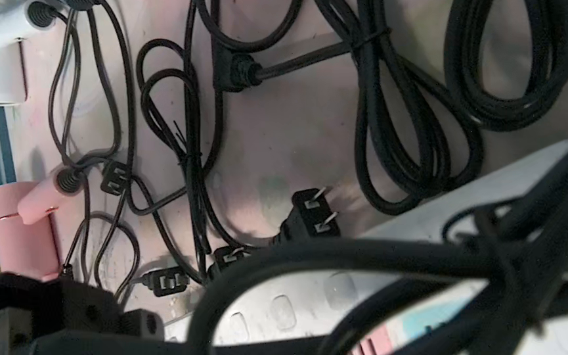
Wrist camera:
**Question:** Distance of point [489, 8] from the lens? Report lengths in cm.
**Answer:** 16.0 cm

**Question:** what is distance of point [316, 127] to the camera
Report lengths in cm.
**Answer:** 23.2 cm

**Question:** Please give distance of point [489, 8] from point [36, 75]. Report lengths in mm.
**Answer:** 582 mm

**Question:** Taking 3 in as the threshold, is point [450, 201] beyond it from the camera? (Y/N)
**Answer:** Y

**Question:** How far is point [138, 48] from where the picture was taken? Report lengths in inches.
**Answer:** 14.4 in

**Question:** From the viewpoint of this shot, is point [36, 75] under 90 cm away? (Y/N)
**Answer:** Y

